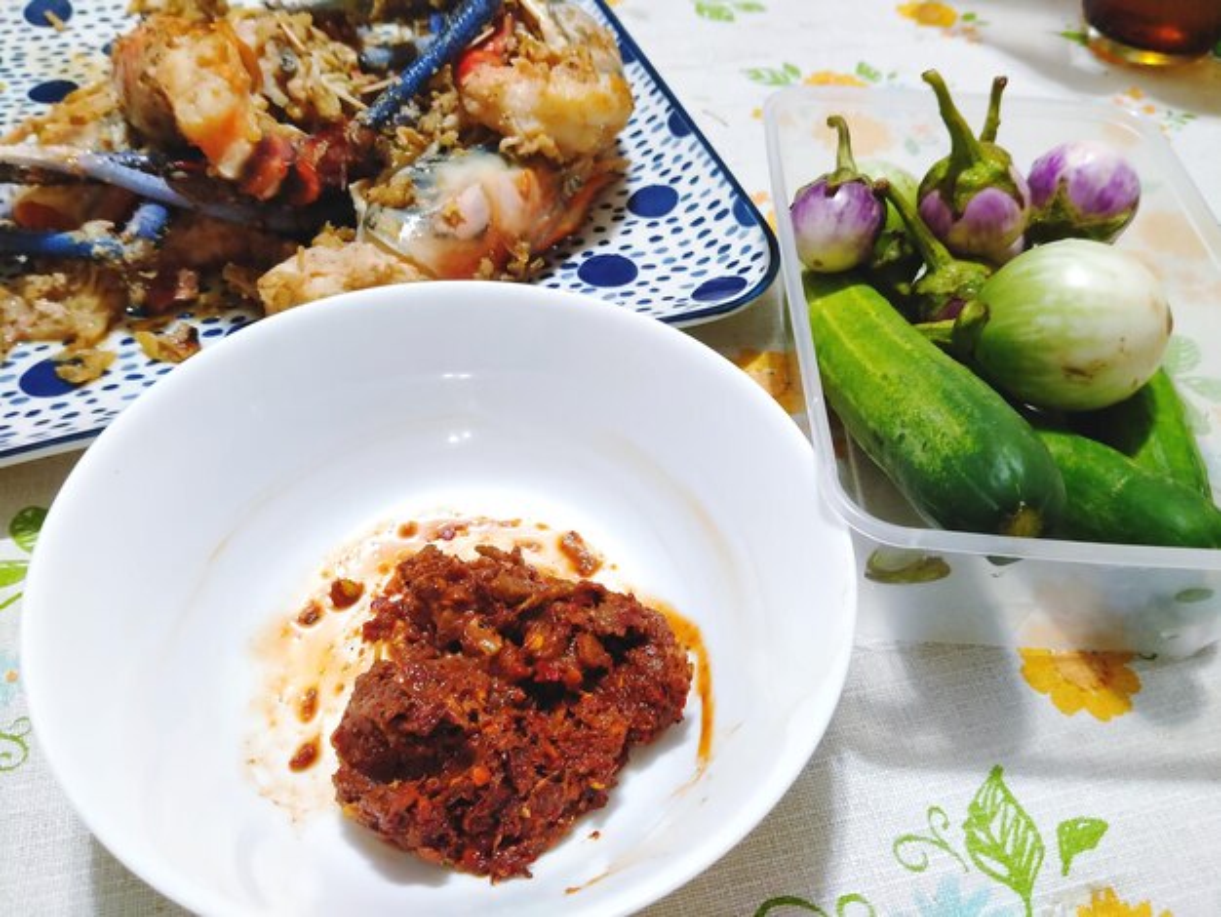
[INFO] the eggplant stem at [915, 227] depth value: 0.381 metres
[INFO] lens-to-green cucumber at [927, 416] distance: 0.334 metres
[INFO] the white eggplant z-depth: 0.347 metres
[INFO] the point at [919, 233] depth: 0.382 metres
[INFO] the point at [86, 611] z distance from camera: 0.298 metres
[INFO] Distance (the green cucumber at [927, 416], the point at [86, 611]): 0.203 metres
